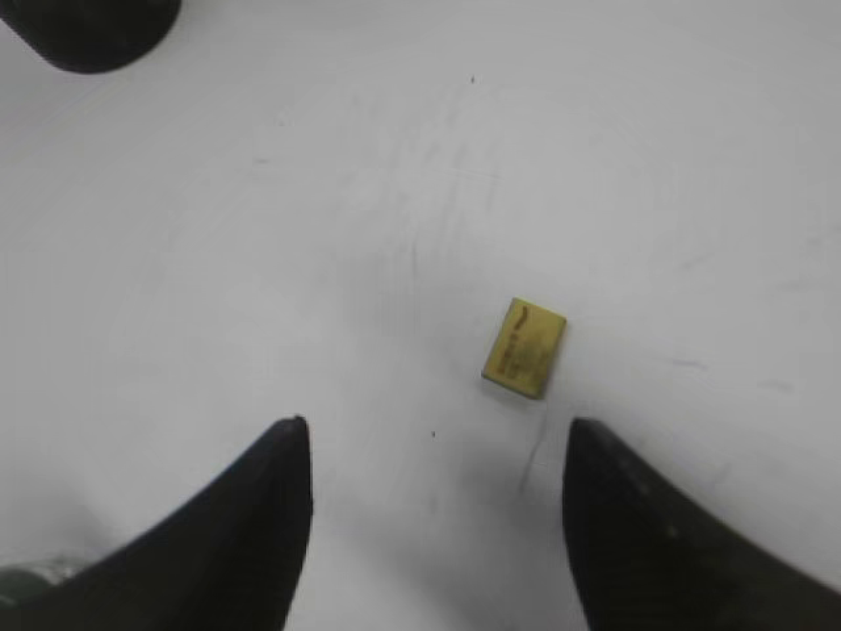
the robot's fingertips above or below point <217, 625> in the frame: above
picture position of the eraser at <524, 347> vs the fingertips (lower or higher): higher
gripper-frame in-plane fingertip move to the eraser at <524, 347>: 3.4 cm right and 2.9 cm down
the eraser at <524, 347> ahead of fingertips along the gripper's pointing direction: 10.7 cm
